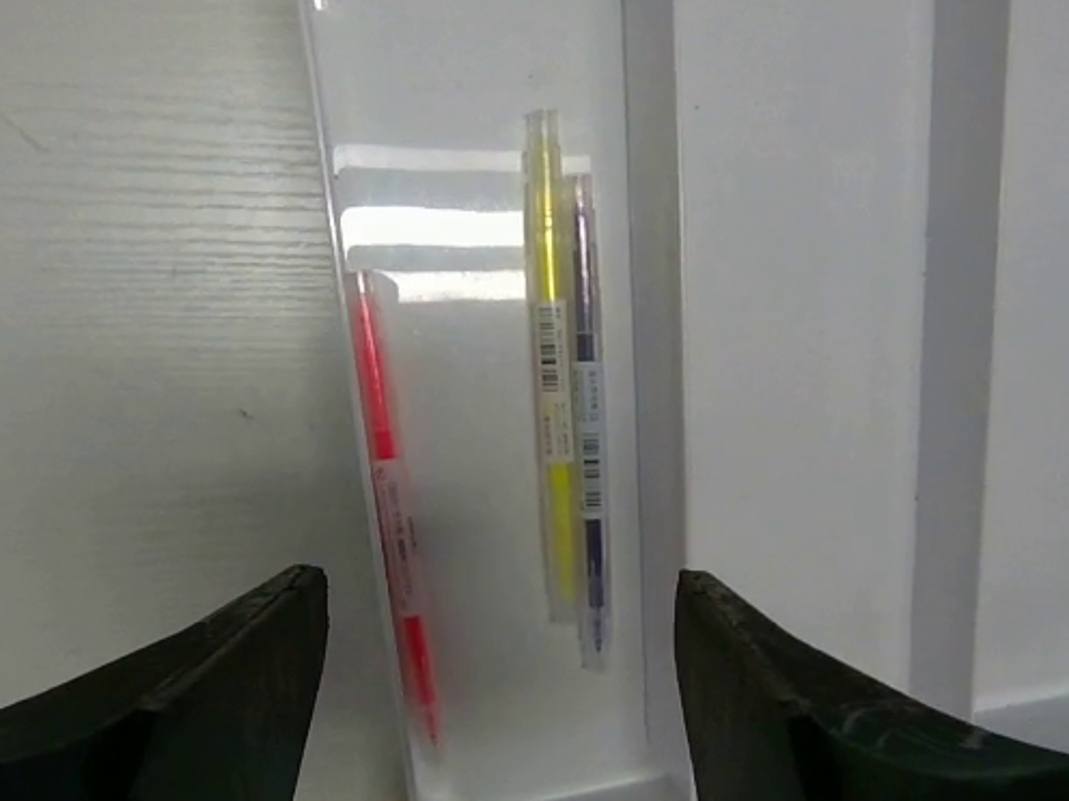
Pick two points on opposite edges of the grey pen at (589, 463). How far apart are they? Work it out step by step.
Actual span ≈ 15.4 cm
Opposite edges: (581, 175), (596, 668)
Apparent span = sqrt((596 - 581)^2 + (668 - 175)^2) = 493 px
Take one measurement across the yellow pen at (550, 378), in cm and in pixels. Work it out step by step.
Actual span ≈ 15.3 cm
Opposite edges: (542, 110), (559, 618)
Apparent span = sqrt((559 - 542)^2 + (618 - 110)^2) = 508 px
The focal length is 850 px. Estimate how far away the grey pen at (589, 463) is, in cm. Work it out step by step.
Distance = focal length * actual span / apparent span = 850 * 15.4 / 493 = 26.6 cm
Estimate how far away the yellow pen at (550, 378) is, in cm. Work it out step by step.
Distance = focal length * actual span / apparent span = 850 * 15.3 / 508 = 25.6 cm
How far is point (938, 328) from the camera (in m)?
0.281
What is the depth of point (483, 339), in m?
0.251
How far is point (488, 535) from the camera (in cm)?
26.4
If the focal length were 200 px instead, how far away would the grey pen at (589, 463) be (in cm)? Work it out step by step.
Distance = focal length * actual span / apparent span = 200 * 15.4 / 493 = 6.2 cm
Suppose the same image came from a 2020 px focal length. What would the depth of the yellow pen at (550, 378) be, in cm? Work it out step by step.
Distance = focal length * actual span / apparent span = 2020 * 15.3 / 508 = 60.8 cm
